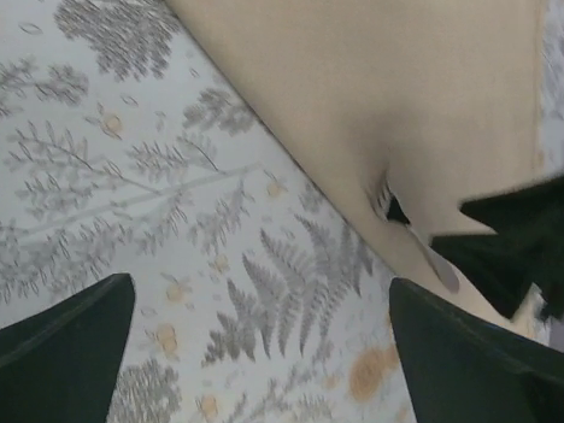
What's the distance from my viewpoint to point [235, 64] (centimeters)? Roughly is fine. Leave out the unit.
27
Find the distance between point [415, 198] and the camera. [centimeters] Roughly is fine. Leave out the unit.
39
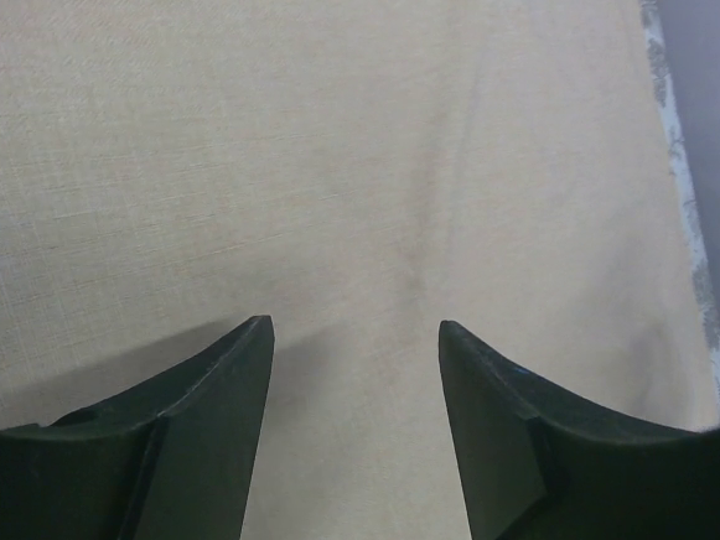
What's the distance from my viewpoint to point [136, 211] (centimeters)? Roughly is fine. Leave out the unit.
15
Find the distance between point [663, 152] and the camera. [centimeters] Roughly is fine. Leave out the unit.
41
